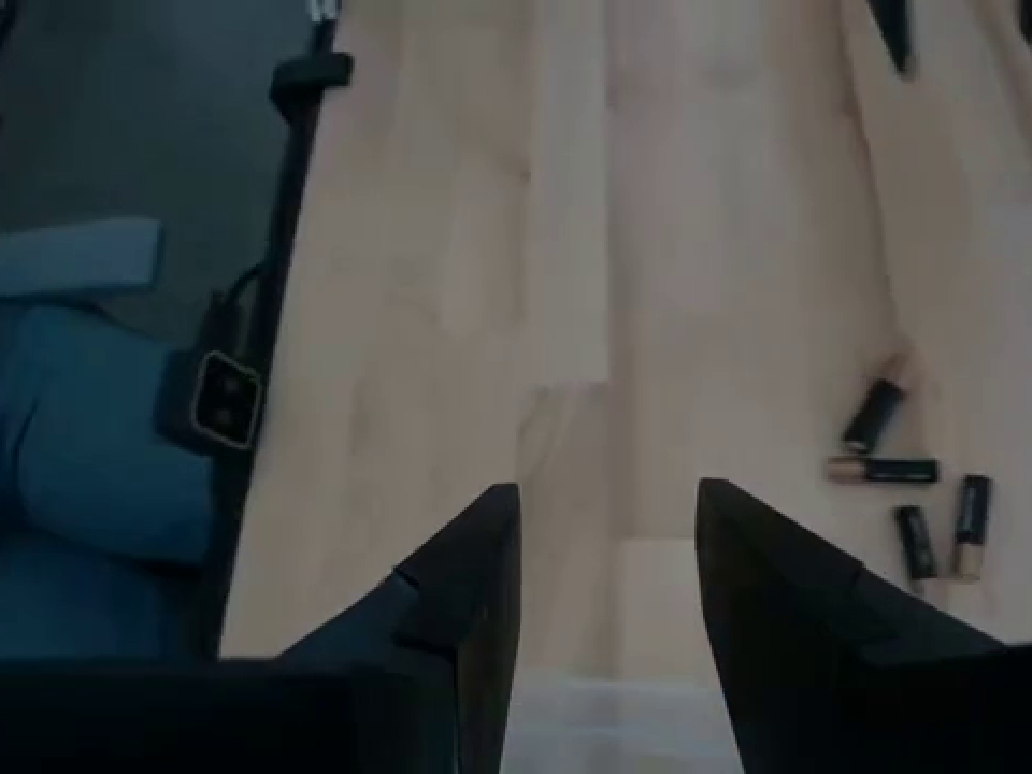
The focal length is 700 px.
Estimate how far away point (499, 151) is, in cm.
42.5
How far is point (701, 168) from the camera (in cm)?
38.5
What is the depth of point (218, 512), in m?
0.371
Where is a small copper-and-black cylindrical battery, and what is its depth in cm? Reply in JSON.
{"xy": [921, 562], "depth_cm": 28.4}
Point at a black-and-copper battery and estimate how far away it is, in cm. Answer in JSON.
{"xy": [975, 504], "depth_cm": 28.7}
